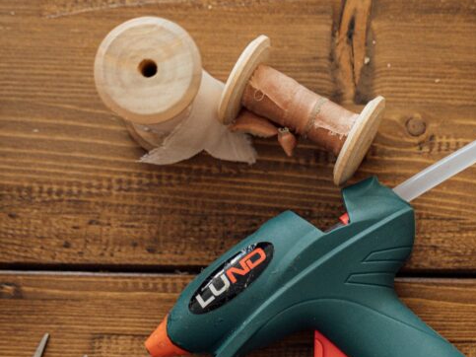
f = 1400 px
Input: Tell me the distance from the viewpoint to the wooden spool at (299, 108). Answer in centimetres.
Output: about 66.3cm
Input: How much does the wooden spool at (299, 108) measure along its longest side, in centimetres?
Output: about 7.4cm
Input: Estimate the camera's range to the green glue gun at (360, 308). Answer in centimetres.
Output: about 66.2cm
